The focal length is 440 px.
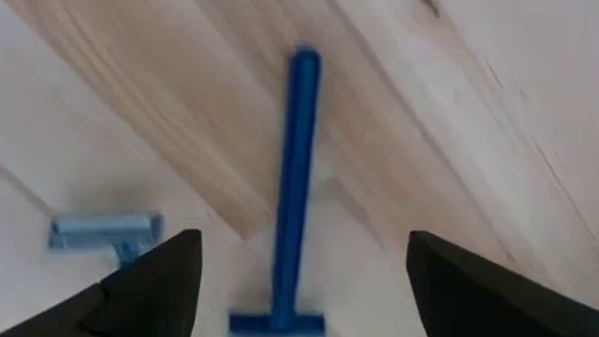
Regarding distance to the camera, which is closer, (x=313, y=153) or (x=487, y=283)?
(x=487, y=283)

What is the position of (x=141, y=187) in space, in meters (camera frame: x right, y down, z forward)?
(-0.058, 0.007, 0.156)

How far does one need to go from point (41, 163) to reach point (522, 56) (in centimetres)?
17.2

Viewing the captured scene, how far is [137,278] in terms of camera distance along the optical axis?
75 millimetres

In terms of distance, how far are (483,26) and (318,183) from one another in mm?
77

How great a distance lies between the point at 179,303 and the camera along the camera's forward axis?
0.278 feet

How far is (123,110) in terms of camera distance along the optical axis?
0.145 metres

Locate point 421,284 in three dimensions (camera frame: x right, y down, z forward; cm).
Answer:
(2.7, 2.6, 10.0)

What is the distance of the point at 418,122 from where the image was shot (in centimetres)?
16.3

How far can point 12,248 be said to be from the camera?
15.8 centimetres

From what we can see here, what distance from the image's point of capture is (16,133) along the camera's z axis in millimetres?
142

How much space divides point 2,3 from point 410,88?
5.29 inches

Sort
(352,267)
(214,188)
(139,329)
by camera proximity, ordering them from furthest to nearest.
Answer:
1. (352,267)
2. (214,188)
3. (139,329)

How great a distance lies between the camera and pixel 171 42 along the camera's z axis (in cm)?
13.9

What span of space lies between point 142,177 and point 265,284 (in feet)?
0.219

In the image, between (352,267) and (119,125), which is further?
(352,267)

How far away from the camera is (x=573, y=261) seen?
0.202 meters

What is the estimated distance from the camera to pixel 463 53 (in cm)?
15.5

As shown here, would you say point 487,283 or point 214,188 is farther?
point 214,188

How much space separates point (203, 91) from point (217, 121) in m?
0.011

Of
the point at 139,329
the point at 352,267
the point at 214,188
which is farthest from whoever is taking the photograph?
the point at 352,267

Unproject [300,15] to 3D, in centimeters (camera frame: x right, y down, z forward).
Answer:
(0.0, -4.9, 14.2)

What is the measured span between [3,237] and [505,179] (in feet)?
0.635
